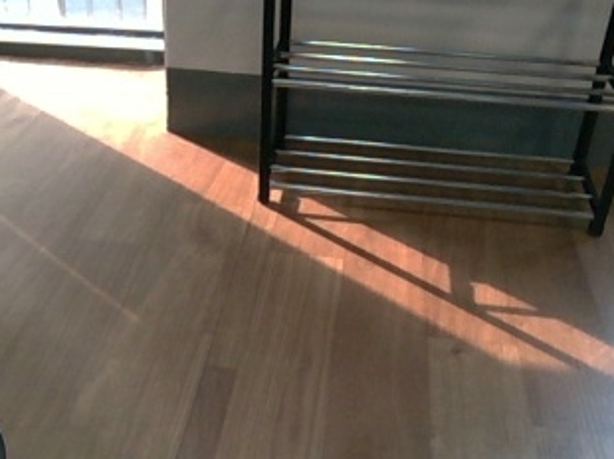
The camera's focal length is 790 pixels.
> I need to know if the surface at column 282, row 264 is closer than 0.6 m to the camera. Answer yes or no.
no
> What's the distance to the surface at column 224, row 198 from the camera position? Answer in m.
roughly 1.154 m
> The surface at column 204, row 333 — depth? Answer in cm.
roughly 88.9 cm
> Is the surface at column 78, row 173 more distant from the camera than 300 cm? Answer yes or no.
no
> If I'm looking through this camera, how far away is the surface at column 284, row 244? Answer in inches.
roughly 41.5 in
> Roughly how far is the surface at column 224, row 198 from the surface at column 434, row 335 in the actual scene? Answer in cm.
roughly 39.7 cm
